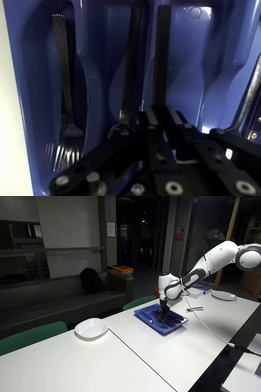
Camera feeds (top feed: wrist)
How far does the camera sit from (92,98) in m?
0.229

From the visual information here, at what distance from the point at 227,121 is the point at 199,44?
3.84 inches

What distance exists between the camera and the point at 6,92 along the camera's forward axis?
0.248 m

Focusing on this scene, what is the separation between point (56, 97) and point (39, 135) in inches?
2.02

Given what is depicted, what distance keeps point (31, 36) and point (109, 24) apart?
0.081m

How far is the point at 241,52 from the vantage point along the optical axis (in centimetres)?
16.3

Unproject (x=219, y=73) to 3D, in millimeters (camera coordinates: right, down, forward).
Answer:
(90, -25, 193)

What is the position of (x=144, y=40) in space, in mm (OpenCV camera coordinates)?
(16, -62, 202)

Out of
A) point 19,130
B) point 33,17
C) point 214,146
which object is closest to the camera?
point 214,146

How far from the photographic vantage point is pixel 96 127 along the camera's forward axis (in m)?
0.234

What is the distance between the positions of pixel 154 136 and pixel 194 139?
0.024 metres

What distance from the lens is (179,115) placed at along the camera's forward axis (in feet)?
0.496

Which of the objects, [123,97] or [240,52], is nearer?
[240,52]

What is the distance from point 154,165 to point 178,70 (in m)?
0.150

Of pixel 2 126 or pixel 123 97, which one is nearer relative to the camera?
pixel 123 97

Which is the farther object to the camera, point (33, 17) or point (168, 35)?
point (33, 17)

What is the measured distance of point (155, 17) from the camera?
166 millimetres

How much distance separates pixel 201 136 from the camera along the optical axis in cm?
11.9

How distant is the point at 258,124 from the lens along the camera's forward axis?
215 mm

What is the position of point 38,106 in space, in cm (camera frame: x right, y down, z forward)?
(-11.1, 1.0, 21.8)

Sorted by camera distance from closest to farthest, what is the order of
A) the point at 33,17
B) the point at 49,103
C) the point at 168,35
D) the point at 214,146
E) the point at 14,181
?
the point at 214,146
the point at 168,35
the point at 33,17
the point at 49,103
the point at 14,181

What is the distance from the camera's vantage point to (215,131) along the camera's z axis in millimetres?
124

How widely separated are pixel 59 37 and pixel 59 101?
0.081 meters
